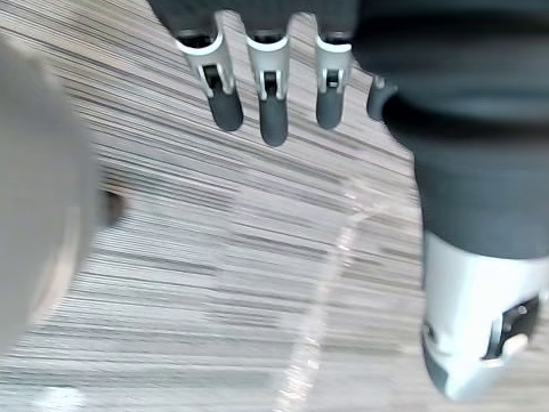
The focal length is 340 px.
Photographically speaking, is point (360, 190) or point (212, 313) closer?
point (212, 313)

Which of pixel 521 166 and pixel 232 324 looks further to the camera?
pixel 232 324

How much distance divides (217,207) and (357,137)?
345mm

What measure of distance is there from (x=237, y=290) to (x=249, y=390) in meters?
0.195

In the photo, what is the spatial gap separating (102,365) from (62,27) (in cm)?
51.0

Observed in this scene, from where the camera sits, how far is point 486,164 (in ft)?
0.173

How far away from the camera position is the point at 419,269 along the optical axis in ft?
2.736

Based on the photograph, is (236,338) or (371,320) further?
(371,320)

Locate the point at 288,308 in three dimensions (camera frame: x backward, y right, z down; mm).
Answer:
(-693, 29, 205)

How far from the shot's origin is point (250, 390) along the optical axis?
667 mm

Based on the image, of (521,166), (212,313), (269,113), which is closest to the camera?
(521,166)

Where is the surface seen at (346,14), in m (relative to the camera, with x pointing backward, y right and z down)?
(-0.062, 0.013, -0.035)

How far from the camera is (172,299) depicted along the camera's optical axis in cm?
60.7

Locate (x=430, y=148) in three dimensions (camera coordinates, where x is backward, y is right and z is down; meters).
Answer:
(-0.057, 0.027, -0.010)

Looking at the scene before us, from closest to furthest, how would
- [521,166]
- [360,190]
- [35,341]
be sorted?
[521,166]
[35,341]
[360,190]

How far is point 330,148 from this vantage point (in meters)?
0.720

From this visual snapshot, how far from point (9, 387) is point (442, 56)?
2.218 feet

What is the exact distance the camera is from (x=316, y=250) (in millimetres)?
714

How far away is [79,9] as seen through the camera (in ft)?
1.758

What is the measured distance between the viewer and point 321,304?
72.4cm

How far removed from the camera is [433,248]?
0.251 feet

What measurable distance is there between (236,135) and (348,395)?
608mm

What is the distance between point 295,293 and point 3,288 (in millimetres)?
541
